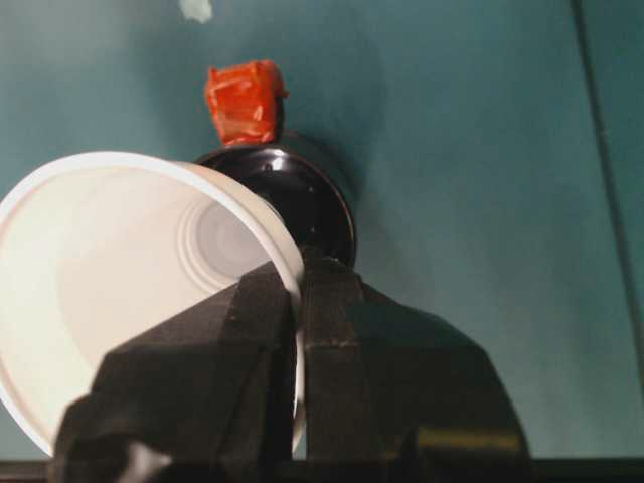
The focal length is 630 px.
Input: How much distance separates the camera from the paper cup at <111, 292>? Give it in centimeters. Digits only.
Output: 15.6
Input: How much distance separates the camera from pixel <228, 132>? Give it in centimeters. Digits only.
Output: 21.2
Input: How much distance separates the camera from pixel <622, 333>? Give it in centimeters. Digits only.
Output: 29.7
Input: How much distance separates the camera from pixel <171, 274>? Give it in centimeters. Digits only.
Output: 16.5
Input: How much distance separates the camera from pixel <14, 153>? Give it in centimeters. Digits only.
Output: 28.1
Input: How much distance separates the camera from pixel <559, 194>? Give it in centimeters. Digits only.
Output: 27.8
